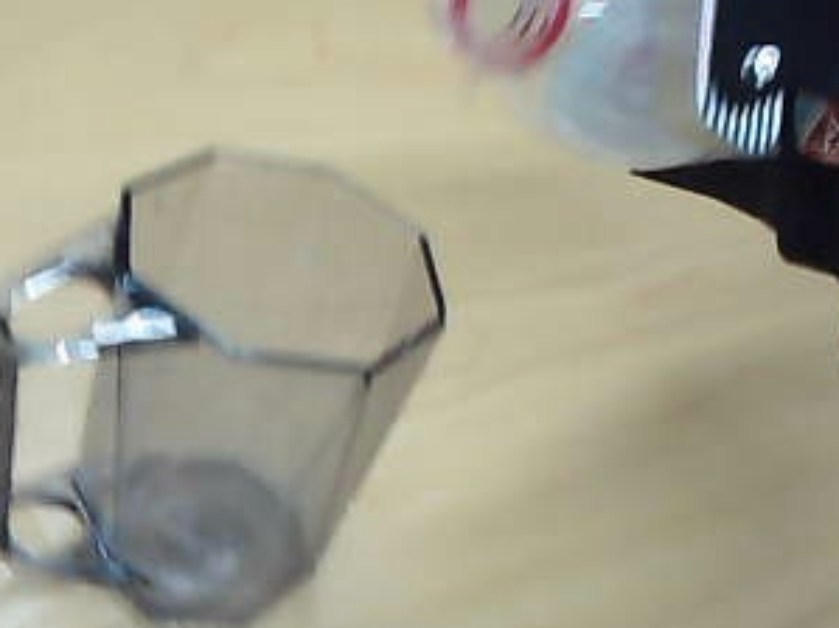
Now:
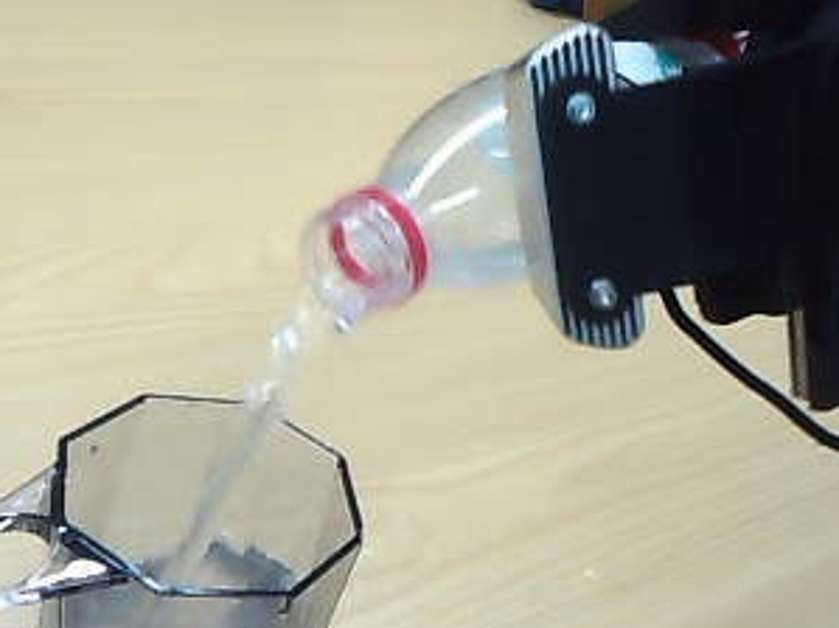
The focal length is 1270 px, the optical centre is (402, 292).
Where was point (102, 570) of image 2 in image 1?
[169, 327]
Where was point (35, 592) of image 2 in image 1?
[95, 348]
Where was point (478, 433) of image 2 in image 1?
[543, 242]
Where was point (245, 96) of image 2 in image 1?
out of view
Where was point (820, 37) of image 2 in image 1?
moved
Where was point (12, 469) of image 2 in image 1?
[58, 239]
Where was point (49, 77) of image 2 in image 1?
out of view
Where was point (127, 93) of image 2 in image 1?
out of view
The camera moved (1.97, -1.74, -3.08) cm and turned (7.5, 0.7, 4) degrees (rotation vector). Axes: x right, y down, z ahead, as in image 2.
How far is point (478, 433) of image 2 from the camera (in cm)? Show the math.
Match in image 1: (543, 242)
Lens distortion: small
With the camera's turn undone = (543, 242) rotated by (-7.5, -0.7, -4) degrees = (530, 399)
Shift in x = 530 − 478 = 52 px
Pixels from centre = 530 − 402 = 128 px
Depth = (focal length × move right − pixels from centre × move ahead) ÷ shift = (1270 × 1.97 − 128 × (-3.08)) ÷ 52 = (2501.9 − (-394.24)) ÷ 52 = 2896.14 ÷ 52 = 55.7 cm
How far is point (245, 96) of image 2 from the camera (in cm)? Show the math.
Match in image 1: out of view, so can't triangulate
Estimated depth ≈ 82.5 cm
